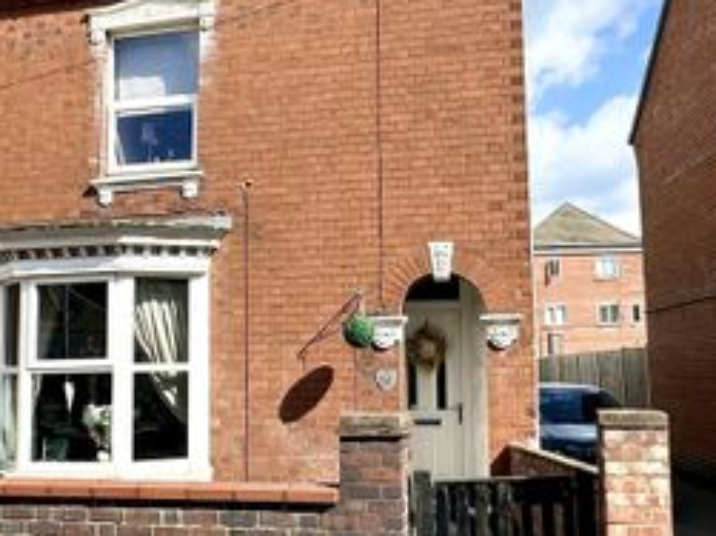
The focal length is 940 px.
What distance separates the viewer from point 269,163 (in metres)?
9.74

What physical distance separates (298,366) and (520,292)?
7.59 ft

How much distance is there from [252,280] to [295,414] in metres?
1.42

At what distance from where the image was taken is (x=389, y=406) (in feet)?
29.8

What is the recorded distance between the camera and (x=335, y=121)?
9622mm

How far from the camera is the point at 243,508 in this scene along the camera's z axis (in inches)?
240

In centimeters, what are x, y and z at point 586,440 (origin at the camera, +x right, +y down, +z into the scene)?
(304, 229, 1270)

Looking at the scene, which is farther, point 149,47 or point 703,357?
point 703,357

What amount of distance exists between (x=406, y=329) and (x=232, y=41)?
3.62 metres

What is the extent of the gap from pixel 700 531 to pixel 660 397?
7.95m

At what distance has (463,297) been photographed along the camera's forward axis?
9.96m

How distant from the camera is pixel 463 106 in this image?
9.31 metres

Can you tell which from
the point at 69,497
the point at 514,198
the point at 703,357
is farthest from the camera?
the point at 703,357

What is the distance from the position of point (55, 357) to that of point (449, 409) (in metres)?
4.13

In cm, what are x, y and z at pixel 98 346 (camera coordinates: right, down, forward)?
(-260, 77, 939)

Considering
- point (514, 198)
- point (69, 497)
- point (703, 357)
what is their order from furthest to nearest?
point (703, 357)
point (514, 198)
point (69, 497)

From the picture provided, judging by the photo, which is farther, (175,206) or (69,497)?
(175,206)

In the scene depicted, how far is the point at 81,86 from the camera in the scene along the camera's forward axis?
10.5 m

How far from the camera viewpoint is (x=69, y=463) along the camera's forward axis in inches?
368

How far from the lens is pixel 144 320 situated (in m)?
9.41

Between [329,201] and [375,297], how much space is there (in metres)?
1.11

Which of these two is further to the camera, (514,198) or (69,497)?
(514,198)

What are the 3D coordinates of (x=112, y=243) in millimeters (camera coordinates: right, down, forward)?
(-2420, -249, 9197)
